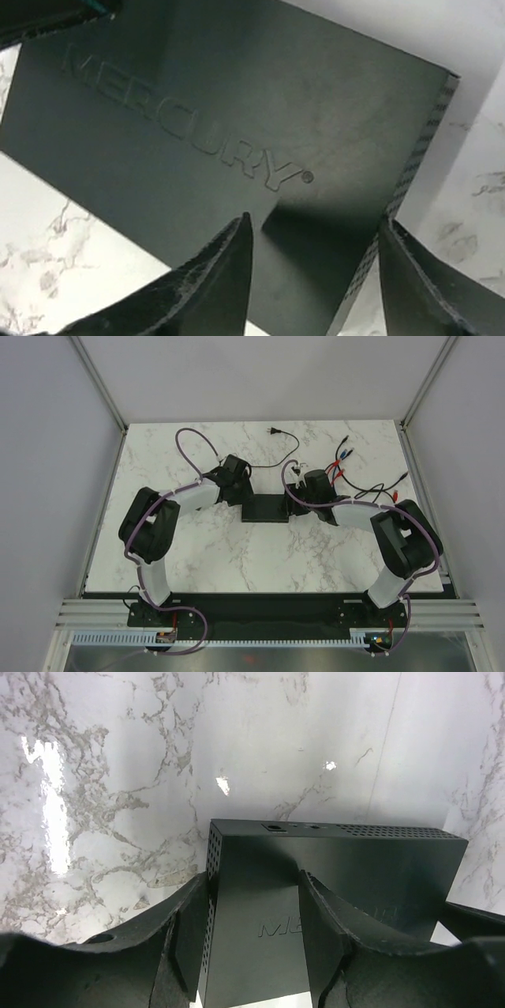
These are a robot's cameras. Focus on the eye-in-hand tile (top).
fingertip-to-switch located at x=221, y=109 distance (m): 0.050
